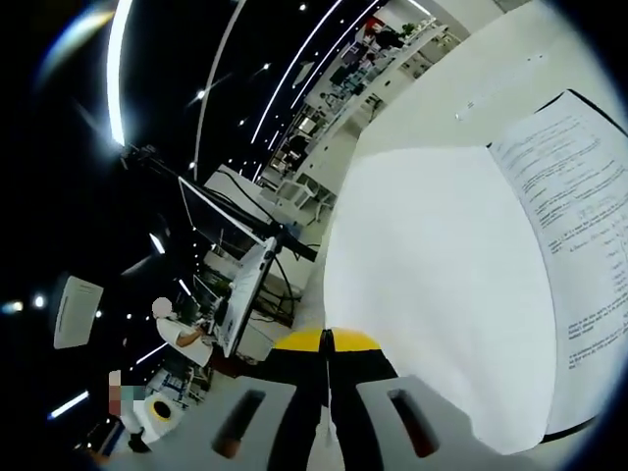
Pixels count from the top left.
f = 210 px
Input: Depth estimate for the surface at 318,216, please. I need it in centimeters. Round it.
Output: I'd say 342 cm.
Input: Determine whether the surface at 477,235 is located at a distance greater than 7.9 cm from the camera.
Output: Yes.
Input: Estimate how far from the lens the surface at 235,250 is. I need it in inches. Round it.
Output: That's 22 in.
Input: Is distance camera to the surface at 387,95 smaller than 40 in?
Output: No.
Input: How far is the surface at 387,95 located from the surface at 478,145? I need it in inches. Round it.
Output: Just about 82 in.
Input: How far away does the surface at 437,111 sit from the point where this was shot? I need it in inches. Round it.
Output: The depth is 14 in.
